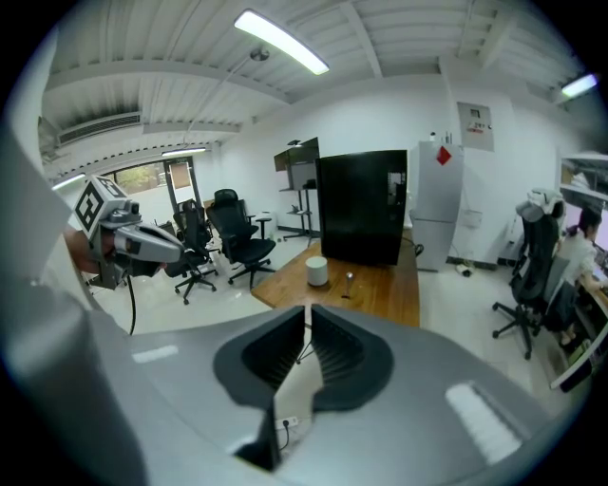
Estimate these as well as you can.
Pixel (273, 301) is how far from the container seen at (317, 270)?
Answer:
0.20 m
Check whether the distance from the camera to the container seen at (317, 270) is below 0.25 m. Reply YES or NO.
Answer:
NO
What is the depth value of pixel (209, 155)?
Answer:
3.99 m
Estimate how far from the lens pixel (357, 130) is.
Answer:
1.77 m
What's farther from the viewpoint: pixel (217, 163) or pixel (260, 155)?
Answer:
pixel (217, 163)
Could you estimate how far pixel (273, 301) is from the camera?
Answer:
0.49 m
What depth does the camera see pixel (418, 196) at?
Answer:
1.27 m
